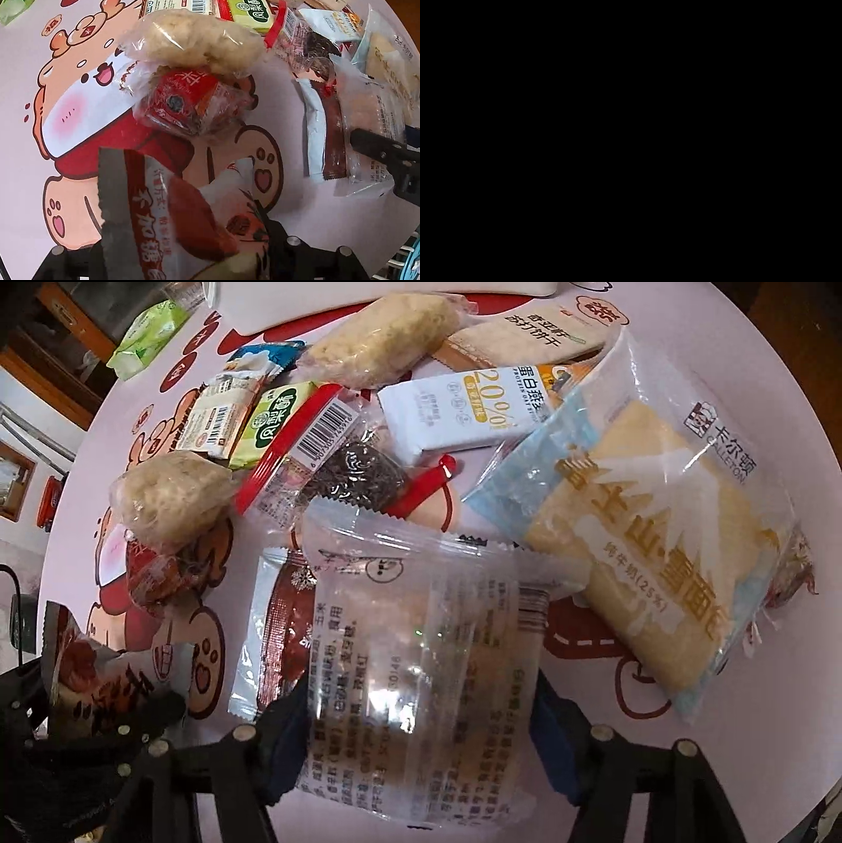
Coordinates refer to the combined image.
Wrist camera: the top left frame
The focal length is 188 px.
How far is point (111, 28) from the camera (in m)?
0.14
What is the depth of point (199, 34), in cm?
9.4
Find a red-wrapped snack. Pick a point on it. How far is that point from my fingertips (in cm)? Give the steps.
Where the fingertips would meet: pixel (198, 204), depth ≈ 13.1 cm
Red-wrapped snack: pixel (188, 102), depth ≈ 9.8 cm
Ahead = object depth - fingertip depth = 9.8 - 13.1 = -3.3 cm
Right of the fingertips ≈ -0.5 cm
Down from the fingertips ≈ -6.4 cm
Straight-line distance = sqrt(ahead^2 + right^2 + down^2) = sqrt((-3.3)^2 + (-0.5)^2 + (-6.4)^2) = 7.2 cm
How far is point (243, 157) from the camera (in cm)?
13.0
